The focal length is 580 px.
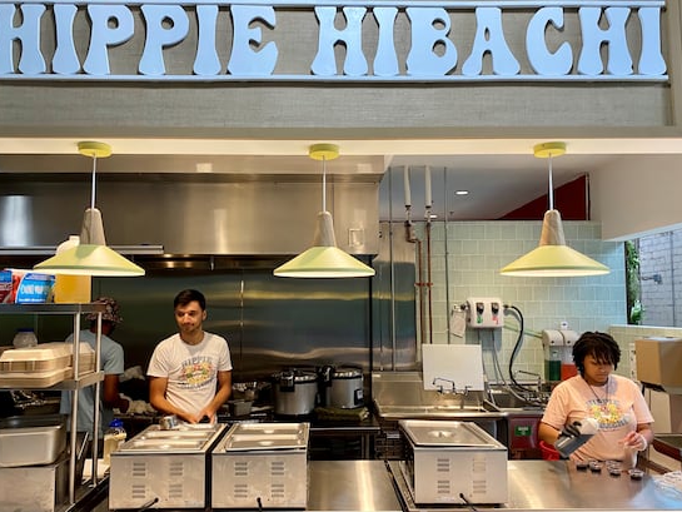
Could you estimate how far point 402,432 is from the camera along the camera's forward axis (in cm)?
229

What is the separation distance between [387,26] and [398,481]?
164 centimetres

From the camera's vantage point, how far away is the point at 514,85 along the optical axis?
1.87m

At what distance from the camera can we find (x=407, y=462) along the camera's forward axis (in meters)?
2.17

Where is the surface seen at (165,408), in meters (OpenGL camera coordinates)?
(-1.00, -0.87, -3.27)

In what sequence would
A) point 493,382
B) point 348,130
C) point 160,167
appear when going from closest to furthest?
point 348,130 < point 160,167 < point 493,382

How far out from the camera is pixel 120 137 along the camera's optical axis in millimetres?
1808

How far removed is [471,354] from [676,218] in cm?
166

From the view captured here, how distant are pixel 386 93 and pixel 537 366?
3630 millimetres

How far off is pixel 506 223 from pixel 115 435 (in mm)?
3551

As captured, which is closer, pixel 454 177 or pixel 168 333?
pixel 168 333

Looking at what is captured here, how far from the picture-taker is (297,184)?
402cm

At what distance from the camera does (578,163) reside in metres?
4.82

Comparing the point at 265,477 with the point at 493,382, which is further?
the point at 493,382

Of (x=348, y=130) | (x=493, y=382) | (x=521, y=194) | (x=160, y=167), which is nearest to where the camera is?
(x=348, y=130)

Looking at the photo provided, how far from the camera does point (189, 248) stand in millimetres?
3954

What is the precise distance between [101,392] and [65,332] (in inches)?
35.0

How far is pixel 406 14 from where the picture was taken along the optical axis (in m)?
1.85

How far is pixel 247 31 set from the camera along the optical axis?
1.82 m

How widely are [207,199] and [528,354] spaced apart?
9.50 ft

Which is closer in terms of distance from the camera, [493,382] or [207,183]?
[207,183]

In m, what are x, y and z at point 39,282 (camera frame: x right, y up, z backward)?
(-1.06, -0.09, -2.01)

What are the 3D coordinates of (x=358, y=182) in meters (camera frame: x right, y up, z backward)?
(0.12, 0.51, -4.03)
